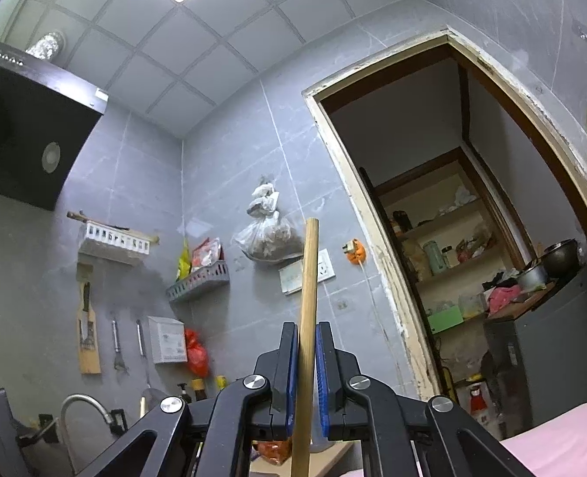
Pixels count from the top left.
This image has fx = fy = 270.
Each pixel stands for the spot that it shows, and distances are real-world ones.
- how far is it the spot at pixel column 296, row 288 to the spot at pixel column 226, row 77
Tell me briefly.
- Approximately 113.1 cm.
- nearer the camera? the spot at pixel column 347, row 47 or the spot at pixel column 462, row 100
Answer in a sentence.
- The spot at pixel column 347, row 47 is closer.
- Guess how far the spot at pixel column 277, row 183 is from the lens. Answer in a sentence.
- Its depth is about 95.0 cm.
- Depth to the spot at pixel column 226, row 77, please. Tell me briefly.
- Maybe 119.3 cm.
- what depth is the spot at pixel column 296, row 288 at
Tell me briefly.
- Around 78.9 cm.
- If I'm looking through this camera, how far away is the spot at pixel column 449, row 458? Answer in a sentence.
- The camera is 3.9 cm from the spot at pixel column 449, row 458.
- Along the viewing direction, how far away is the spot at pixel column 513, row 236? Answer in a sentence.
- It's 139.1 cm away.
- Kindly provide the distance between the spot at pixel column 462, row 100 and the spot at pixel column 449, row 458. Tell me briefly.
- Somewhere around 188.3 cm.
